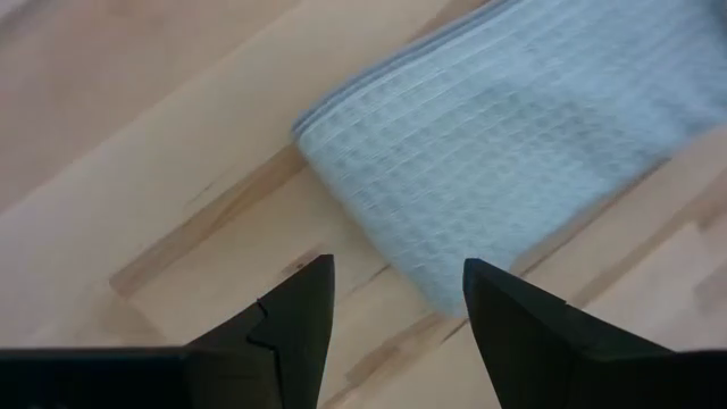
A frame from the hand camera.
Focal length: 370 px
Q: how far are the fingertips from the waffle-textured cloth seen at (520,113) (millimeters)? Answer in a sentence. I estimate 103 millimetres.
